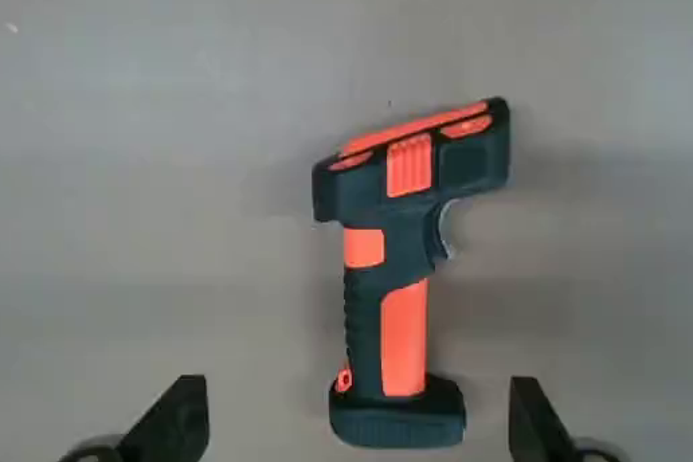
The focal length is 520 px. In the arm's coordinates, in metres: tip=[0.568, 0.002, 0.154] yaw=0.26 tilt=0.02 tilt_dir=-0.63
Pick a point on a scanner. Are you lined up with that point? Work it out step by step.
Scanner: pixel (403, 336)
Where the gripper would land: (373, 285)
Offset right in the picture ≈ 0.015 m
Offset up in the picture ≈ -0.029 m
Picture right, in the arm's axes = (cos(yaw), sin(yaw)) = (cos(0.26), sin(0.26)) = (0.966, 0.257)
Picture up, in the arm's axes = (-sin(yaw), cos(yaw)) = (-0.257, 0.966)
Move = offset right × picture right + offset up × picture up = 0.015 × (0.966, 0.257) + (-0.029) × (-0.257, 0.966) = (0.022, -0.024) m
Goal = tip + move = (0.568, 0.002) + (0.022, -0.024) = (0.590, -0.022) m
Length of the move = √(0.022² + (-0.024)²) = 0.033 m
Lined up (within 0.02 m)? 0.033 ≥ 0.02, so no
